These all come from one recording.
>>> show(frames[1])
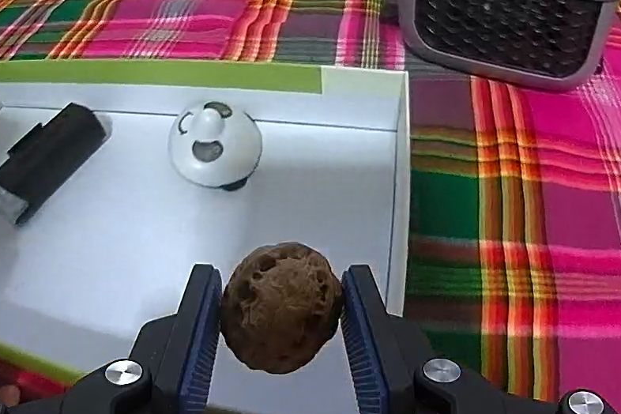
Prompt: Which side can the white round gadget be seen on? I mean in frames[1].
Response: Left

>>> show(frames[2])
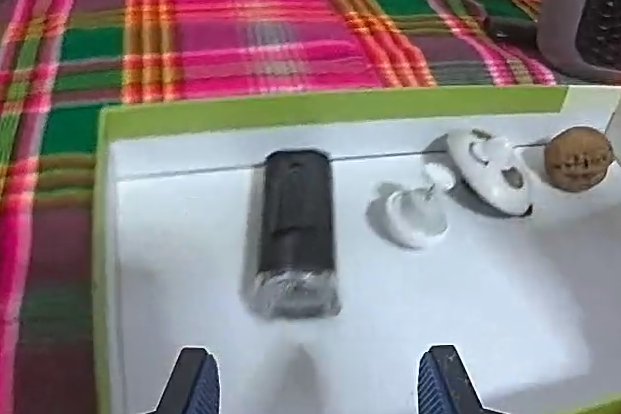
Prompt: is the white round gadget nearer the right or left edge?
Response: Right

